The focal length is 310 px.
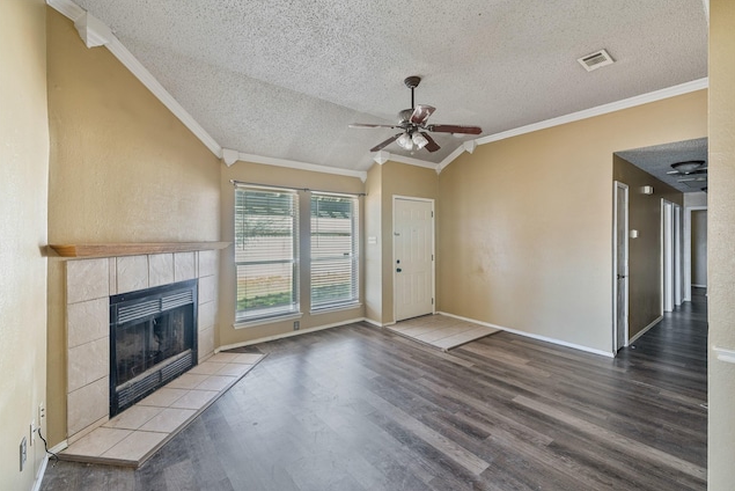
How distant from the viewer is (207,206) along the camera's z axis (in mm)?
3786

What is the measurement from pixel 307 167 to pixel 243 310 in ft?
7.58

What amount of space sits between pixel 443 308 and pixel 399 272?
121 centimetres

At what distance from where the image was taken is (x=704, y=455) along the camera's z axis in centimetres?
203

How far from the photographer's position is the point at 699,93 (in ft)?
10.1

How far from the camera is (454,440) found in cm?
225

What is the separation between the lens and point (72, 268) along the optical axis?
7.08 feet

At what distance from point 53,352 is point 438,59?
3.68 m

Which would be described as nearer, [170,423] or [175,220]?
[170,423]

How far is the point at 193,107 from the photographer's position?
3.32 meters

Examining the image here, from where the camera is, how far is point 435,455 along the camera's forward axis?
2101mm

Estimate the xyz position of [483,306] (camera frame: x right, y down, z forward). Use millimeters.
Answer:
(1903, 998, 5090)

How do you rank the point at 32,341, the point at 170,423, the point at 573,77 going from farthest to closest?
the point at 573,77 → the point at 170,423 → the point at 32,341

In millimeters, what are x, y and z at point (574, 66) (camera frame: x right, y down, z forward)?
(1910, -1647, 2853)

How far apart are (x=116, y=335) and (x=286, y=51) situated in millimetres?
2743

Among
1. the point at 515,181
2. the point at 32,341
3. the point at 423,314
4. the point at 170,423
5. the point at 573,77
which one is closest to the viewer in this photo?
the point at 32,341

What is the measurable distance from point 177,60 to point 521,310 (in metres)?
5.08

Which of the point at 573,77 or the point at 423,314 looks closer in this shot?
the point at 573,77

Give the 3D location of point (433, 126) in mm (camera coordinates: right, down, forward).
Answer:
(601, -1079, 2815)

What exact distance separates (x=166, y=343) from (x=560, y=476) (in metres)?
3.54

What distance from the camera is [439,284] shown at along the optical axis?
5855 mm

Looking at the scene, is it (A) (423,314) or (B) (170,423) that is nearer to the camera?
(B) (170,423)

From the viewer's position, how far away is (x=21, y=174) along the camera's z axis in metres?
1.66
